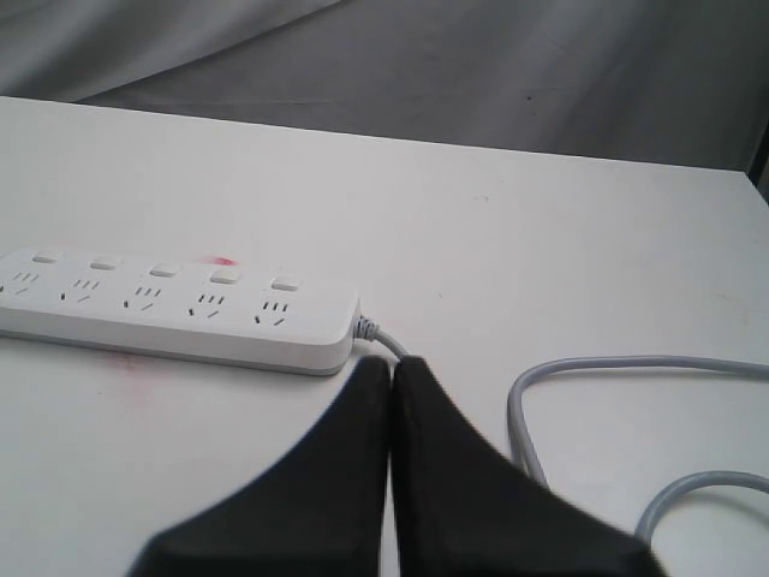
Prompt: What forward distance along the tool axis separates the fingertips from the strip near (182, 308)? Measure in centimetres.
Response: about 24.7 centimetres

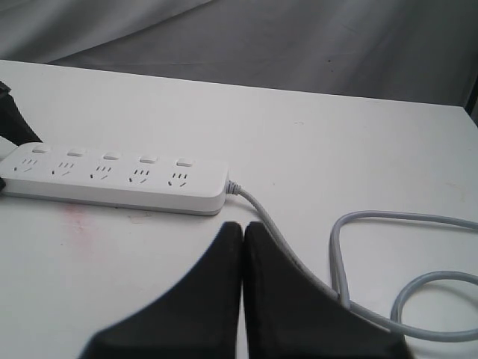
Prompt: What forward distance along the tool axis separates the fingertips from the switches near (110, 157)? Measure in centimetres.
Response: about 30.3 centimetres

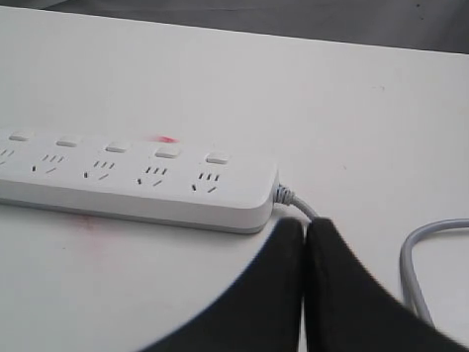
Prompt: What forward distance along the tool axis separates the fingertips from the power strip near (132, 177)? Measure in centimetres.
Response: about 24.8 centimetres

